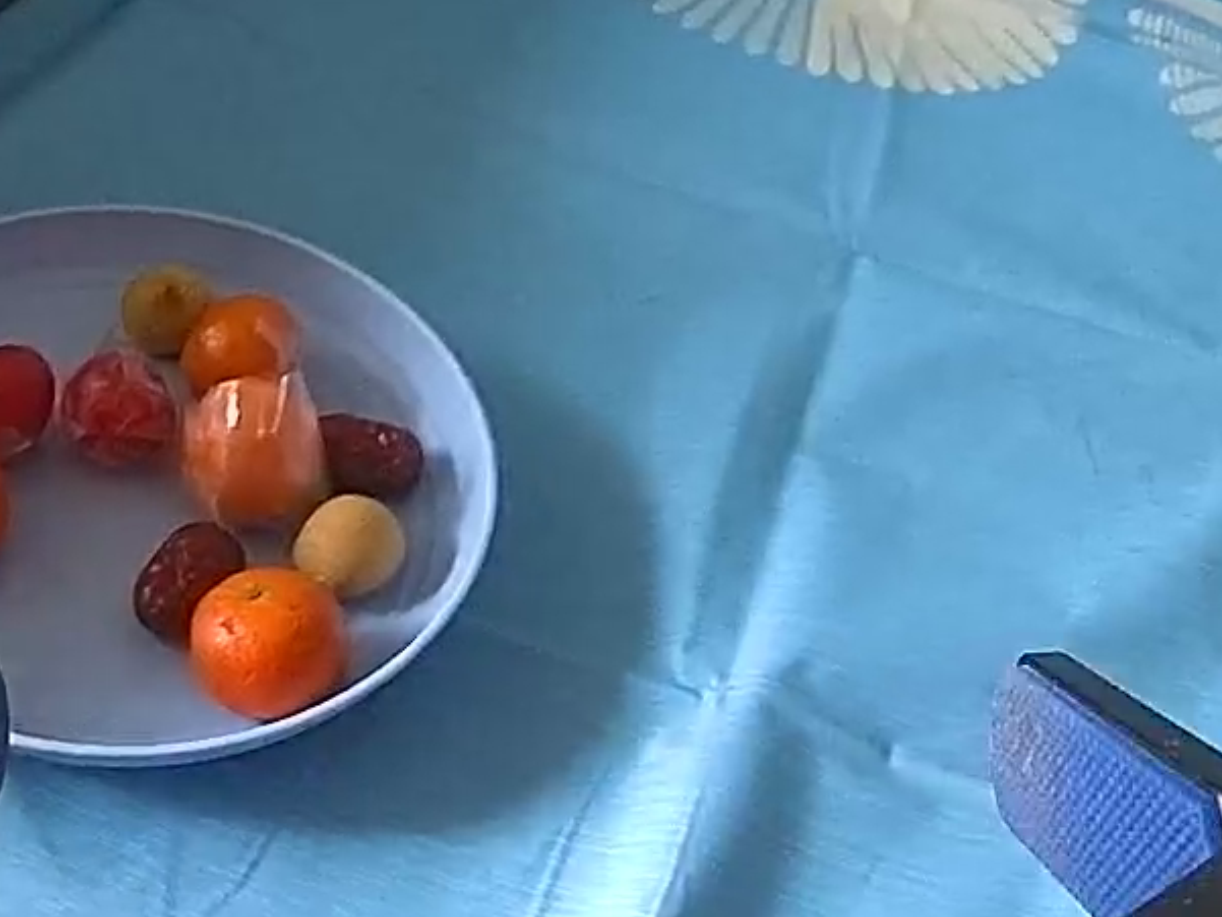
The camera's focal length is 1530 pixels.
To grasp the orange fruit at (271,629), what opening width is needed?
1.5 inches

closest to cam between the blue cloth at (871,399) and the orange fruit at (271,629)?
the orange fruit

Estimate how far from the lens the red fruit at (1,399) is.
15.6 inches

